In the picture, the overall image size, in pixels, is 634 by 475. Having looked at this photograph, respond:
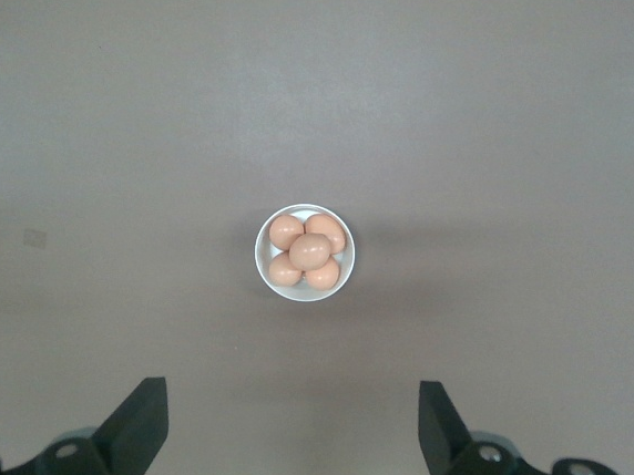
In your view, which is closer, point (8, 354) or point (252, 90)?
point (252, 90)

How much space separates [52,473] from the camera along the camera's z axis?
10.0 centimetres

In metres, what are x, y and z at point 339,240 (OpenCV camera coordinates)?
(0.027, 0.004, 0.514)

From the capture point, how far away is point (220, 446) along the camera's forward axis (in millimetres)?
619

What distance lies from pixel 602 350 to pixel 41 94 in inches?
31.64

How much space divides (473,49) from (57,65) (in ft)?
1.673

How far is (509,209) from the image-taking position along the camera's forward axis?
0.540 metres

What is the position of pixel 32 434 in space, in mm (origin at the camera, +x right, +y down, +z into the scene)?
(-413, 287, 627)

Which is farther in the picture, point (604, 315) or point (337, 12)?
point (604, 315)

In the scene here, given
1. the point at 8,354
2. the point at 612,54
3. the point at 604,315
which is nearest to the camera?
the point at 612,54

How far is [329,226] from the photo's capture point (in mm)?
513

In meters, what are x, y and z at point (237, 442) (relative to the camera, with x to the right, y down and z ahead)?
(-0.113, 0.294, 0.616)

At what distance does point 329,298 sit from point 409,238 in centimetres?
13.1

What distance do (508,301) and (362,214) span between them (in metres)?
0.226

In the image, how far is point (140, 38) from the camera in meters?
0.521

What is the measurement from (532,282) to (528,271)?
1.7 centimetres

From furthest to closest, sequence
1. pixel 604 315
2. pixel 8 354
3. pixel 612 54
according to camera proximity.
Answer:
pixel 8 354 > pixel 604 315 > pixel 612 54

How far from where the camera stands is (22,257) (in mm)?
577

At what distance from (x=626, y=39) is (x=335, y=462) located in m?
0.667

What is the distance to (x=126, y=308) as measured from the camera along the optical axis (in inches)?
23.03

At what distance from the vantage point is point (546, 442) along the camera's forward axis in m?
0.596

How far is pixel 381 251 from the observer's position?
557 mm
